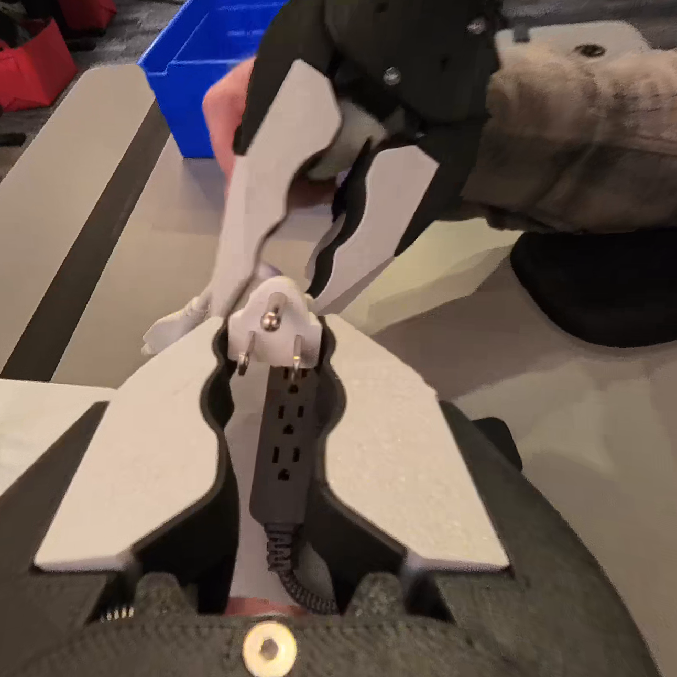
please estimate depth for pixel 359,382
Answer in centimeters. Looks like 9.9 cm.
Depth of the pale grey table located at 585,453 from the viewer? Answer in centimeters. It's about 28.4 cm away.
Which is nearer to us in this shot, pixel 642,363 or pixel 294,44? Pixel 294,44 is closer.
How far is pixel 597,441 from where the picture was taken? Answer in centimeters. 28.9 cm, roughly.
